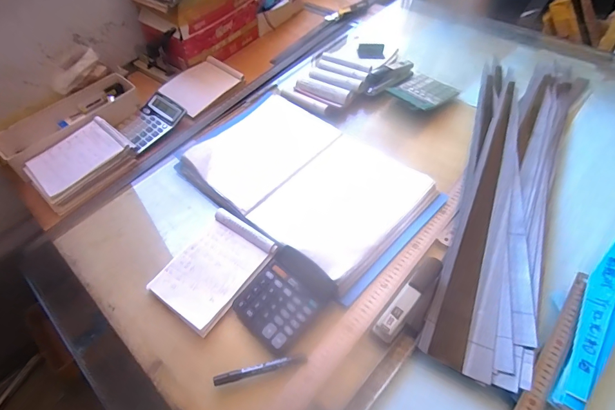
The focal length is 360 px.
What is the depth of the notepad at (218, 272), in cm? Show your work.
Endpoints: (250, 227), (174, 312)
Actual size ≈ 20.1 cm
Apparent size = √((250 − 174)² + (312 − 227)²) = 114 px
Distance = focal length × actual size / apparent size = 360 × 20.1 / 114 = 63.5 cm
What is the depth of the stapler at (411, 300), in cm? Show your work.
Endpoints: (441, 262), (381, 341)
Actual size ≈ 15.3 cm
Apparent size = √((441 − 381)² + (341 − 262)²) = 99 px
Distance = focal length × actual size / apparent size = 360 × 15.3 / 99 = 55.6 cm
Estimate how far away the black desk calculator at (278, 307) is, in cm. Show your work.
Endpoints: (315, 263), (252, 334)
Actual size ≈ 15.4 cm
Apparent size = √((315 − 252)² + (334 − 263)²) = 95 px
Distance = focal length × actual size / apparent size = 360 × 15.4 / 95 = 58.4 cm
